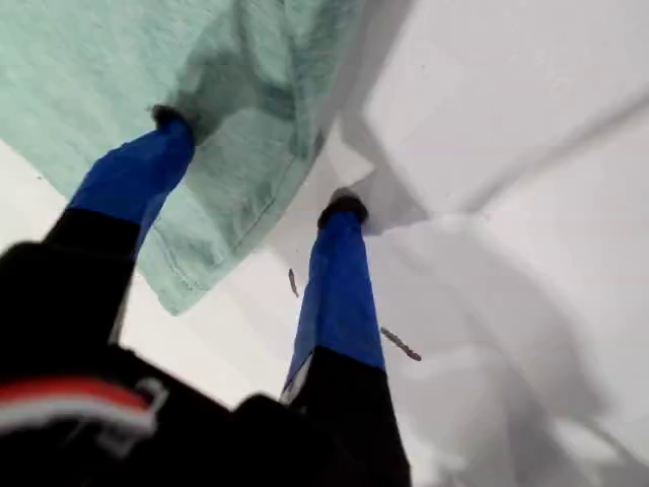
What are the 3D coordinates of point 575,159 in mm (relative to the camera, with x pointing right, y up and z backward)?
(57, 19, -112)

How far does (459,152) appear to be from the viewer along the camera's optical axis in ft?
0.392

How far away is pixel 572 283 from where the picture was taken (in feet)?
0.432

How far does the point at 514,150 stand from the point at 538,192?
1.3 centimetres

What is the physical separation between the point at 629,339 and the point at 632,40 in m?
0.080

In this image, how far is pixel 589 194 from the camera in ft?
0.380

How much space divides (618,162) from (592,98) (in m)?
0.016

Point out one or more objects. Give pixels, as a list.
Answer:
- tshirt (91, 72)

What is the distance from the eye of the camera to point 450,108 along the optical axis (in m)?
0.114

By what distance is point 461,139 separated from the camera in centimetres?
11.8

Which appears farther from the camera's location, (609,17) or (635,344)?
(635,344)

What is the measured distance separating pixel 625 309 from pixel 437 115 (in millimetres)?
72

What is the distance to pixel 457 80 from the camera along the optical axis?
0.110 meters

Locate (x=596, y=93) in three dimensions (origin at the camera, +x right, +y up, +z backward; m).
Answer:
(0.056, 0.031, -0.102)

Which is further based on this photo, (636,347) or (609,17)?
(636,347)

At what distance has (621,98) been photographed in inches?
3.99

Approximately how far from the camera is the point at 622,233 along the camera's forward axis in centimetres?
11.9
